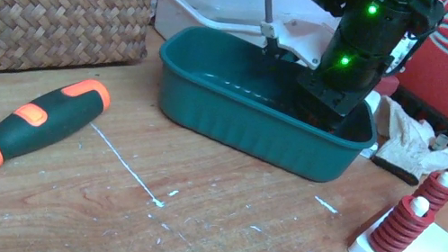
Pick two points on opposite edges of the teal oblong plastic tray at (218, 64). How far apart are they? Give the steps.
Real size: about 20.9 cm
Edge pixels: (162, 60), (362, 149)
Size in pixels = sqrt((362 - 162)^2 + (149 - 60)^2) = 219 px
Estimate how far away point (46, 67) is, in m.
0.373
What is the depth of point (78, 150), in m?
0.300
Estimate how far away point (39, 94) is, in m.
0.338
